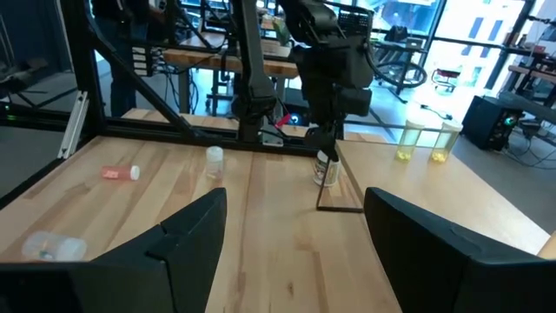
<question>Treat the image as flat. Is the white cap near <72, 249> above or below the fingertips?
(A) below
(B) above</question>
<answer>(A) below</answer>
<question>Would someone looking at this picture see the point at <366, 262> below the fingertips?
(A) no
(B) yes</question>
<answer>(B) yes</answer>
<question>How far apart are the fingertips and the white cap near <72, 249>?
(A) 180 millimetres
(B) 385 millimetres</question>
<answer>(B) 385 millimetres</answer>
